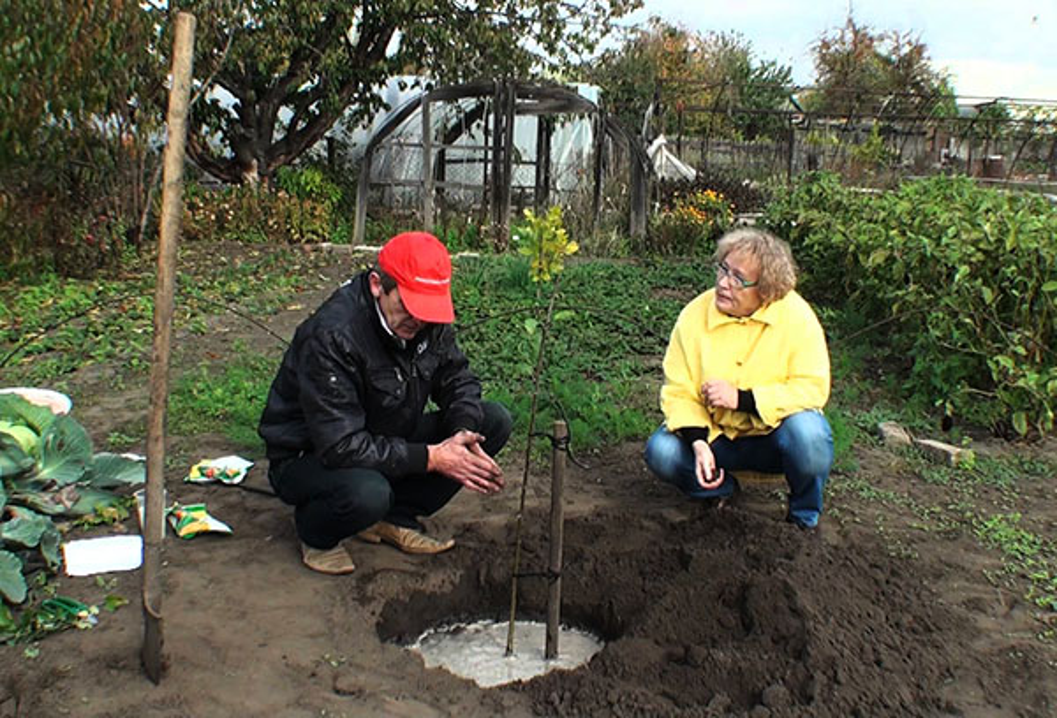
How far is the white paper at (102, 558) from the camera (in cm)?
343.4
